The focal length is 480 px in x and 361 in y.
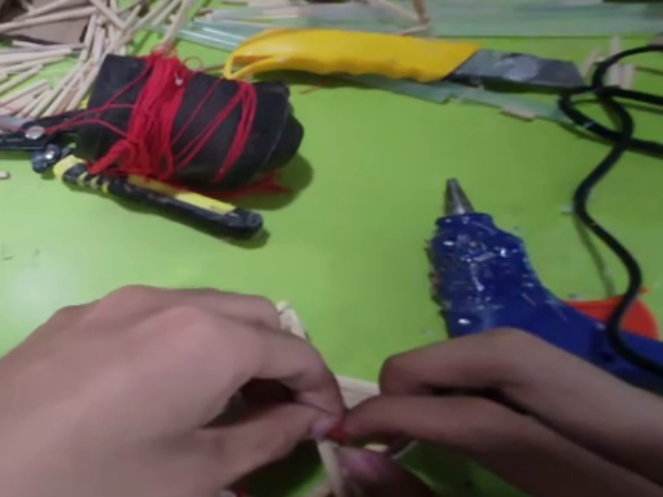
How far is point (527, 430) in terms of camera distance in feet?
0.485

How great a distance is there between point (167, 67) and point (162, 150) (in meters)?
0.044

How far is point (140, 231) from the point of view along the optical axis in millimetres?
239

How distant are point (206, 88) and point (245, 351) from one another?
15.0 centimetres

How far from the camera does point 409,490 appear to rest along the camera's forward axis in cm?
16.2

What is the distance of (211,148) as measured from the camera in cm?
20.7

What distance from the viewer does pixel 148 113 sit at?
0.599 feet

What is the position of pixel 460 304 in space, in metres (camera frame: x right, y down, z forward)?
(0.045, 0.029, 0.241)

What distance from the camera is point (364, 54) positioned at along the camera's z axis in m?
0.284

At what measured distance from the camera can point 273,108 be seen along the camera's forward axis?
0.215 m

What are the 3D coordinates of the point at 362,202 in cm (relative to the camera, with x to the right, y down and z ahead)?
(1.4, -3.0, 27.5)

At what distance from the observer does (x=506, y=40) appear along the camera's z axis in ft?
1.043

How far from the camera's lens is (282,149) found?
0.749ft

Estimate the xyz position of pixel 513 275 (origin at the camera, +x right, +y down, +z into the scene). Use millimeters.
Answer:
(62, 13, 244)
